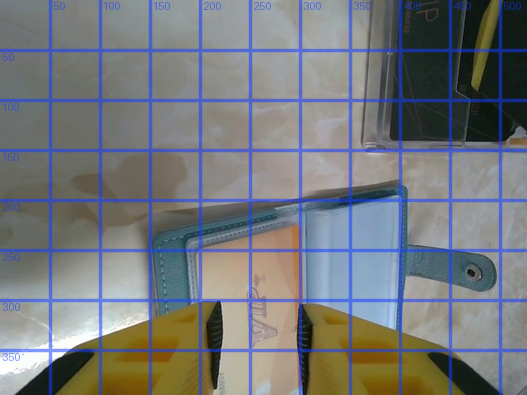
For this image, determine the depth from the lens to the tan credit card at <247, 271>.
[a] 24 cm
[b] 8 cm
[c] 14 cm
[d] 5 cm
c
